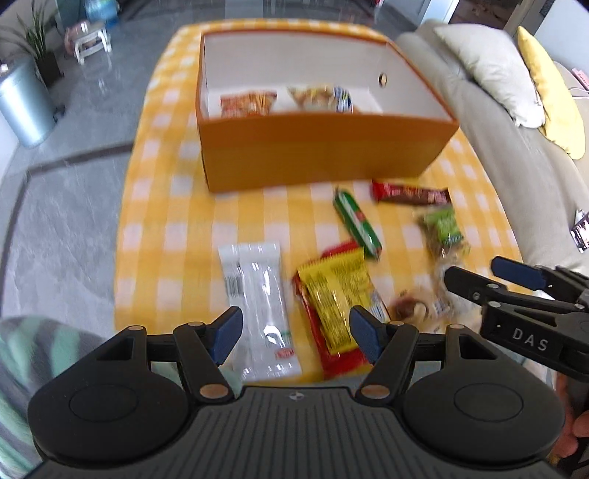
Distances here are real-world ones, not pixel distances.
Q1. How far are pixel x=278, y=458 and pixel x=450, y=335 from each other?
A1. 2.8 inches

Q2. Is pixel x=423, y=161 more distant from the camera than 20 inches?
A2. No

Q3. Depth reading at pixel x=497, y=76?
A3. 20.1 inches

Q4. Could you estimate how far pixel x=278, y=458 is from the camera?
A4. 1.6 inches

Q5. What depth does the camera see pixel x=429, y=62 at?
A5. 25.9 inches

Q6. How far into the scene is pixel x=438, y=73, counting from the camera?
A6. 25.0 inches

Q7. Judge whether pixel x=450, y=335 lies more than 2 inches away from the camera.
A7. Yes

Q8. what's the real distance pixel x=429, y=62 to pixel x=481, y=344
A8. 36.5 inches

